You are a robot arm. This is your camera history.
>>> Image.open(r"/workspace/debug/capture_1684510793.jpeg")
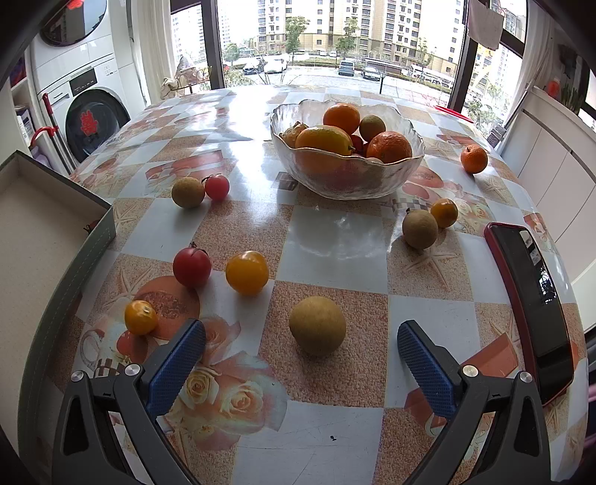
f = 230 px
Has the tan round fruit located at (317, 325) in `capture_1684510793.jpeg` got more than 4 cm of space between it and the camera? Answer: yes
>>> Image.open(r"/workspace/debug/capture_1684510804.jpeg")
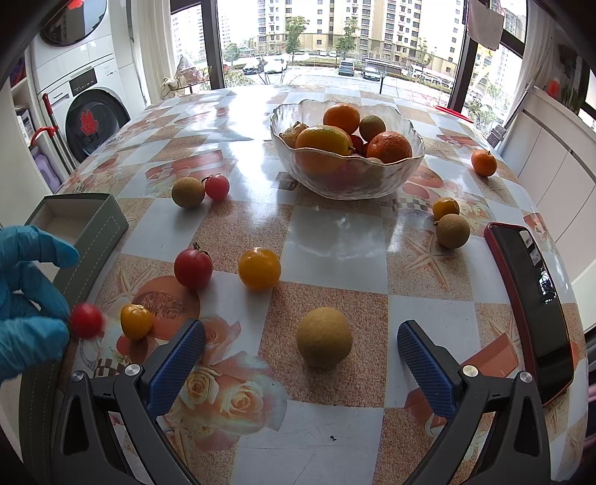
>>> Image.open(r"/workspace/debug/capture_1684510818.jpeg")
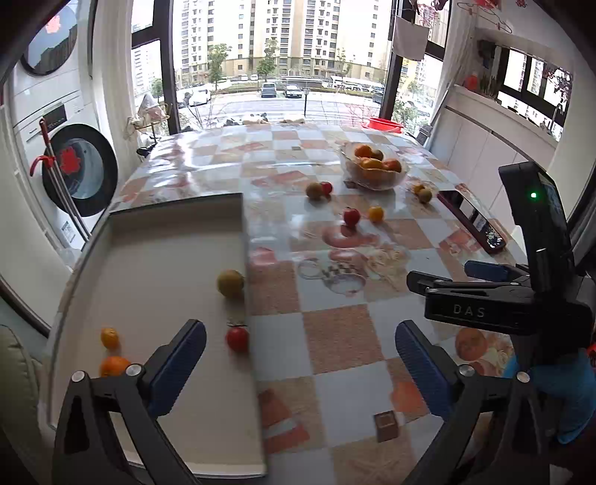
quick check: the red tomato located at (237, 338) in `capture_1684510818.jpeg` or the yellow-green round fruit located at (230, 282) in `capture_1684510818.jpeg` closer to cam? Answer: the red tomato
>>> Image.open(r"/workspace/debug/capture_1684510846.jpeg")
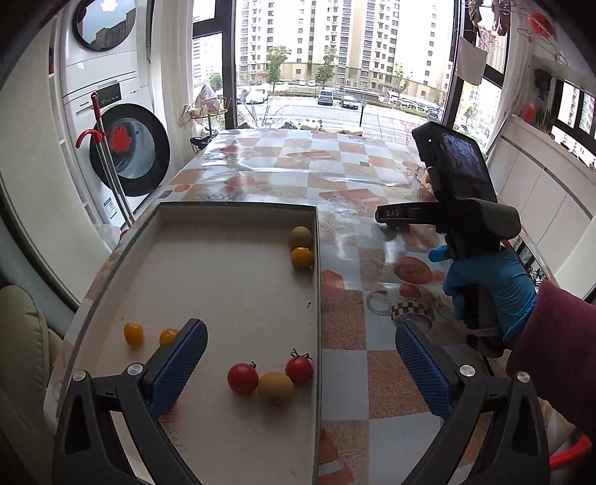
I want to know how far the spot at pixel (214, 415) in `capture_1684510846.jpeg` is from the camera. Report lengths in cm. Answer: 13.3 cm
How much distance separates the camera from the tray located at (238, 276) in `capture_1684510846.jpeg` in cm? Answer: 22.9 cm
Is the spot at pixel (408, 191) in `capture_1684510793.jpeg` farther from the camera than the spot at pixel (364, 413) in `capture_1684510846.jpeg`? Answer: yes
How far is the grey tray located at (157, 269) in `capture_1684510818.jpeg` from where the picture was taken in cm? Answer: 22.8 cm
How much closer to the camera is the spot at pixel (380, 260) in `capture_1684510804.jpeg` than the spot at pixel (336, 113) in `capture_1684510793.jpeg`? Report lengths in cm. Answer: 4.0 cm
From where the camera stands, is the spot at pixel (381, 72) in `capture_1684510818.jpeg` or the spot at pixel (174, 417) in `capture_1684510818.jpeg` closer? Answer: the spot at pixel (174, 417) in `capture_1684510818.jpeg`
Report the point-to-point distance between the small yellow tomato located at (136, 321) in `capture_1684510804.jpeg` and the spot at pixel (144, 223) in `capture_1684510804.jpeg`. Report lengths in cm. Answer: 9.9 cm
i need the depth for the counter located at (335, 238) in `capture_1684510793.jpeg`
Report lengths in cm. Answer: 15.1 cm
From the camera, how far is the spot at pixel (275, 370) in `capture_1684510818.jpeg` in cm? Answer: 17.3 cm
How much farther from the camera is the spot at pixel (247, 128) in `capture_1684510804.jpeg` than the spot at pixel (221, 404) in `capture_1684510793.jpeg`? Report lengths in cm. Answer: 16.8 cm
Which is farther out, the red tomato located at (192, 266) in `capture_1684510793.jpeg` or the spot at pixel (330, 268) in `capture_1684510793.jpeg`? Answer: the spot at pixel (330, 268) in `capture_1684510793.jpeg`
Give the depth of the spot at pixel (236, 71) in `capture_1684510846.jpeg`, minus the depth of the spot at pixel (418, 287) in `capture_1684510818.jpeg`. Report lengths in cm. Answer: 110.0 cm
